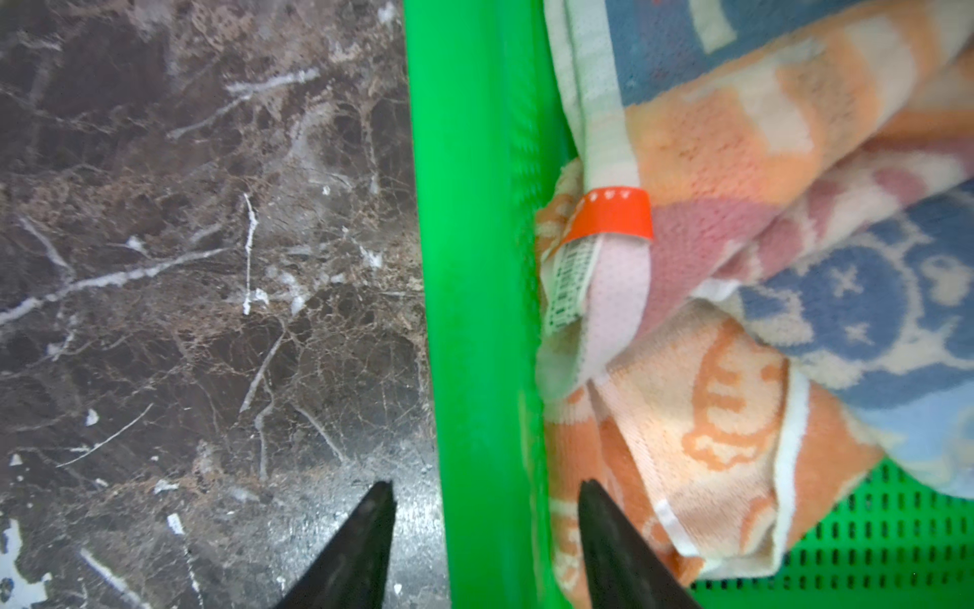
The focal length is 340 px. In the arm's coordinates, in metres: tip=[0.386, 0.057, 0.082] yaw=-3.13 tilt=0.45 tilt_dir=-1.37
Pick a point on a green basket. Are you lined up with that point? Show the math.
Green basket: pixel (888, 554)
Going straight down, the gripper lands at: (494, 413)
Error right in the picture ≈ 0.172 m
Error up in the picture ≈ -0.053 m
Picture right, in the arm's axes = (cos(yaw), sin(yaw)) = (cos(-3.13), sin(-3.13)) = (-1.000, -0.012)
Picture up, in the arm's axes = (-sin(yaw), cos(yaw)) = (0.012, -1.000)
Move = error right × picture right + error up × picture up = 0.172 × (-1.000, -0.012) + (-0.053) × (0.012, -1.000) = (-0.173, 0.051) m
Goal = tip + move = (0.386, 0.057) + (-0.173, 0.051) = (0.213, 0.108) m
Length of the move = √((-0.173)² + 0.051²) = 0.180 m
Lined up (within 0.02 m)? 0.180 ≥ 0.02, so no
